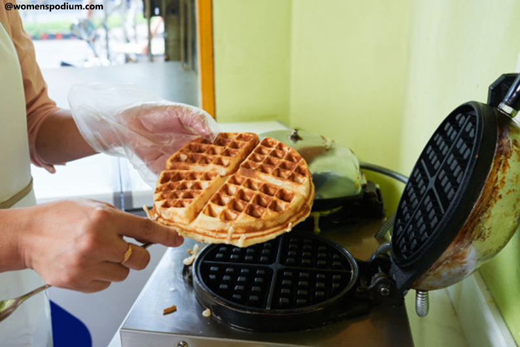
How much farther the waffle at pixel (234, 190) is than the cast iron cooking plate at pixel (443, 189) from the camera: 0.129 metres.
Measured from the camera, the waffle iron bottom plate at pixel (278, 283) is 0.755 metres away.
The scene depth at the clear plastic glove is 0.879 metres.
The z-distance from the camera to the spot at pixel (505, 227) is 0.606 metres.
The estimated depth of the spot at pixel (230, 258) from the camera is 0.801 metres.
